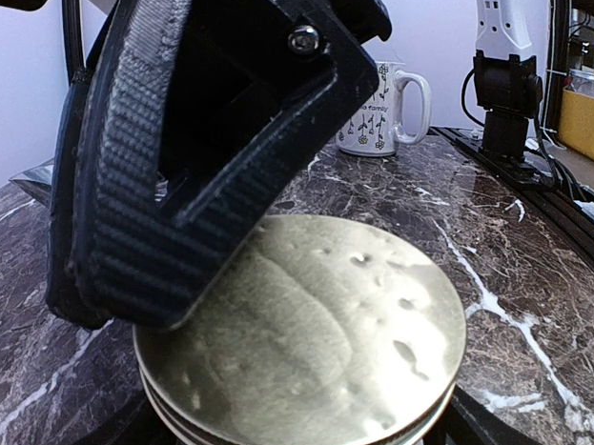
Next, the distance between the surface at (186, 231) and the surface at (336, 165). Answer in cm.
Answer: 33.8 centimetres
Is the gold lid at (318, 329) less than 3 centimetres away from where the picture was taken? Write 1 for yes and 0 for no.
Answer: 0
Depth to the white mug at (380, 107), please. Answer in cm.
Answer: 36.2 centimetres
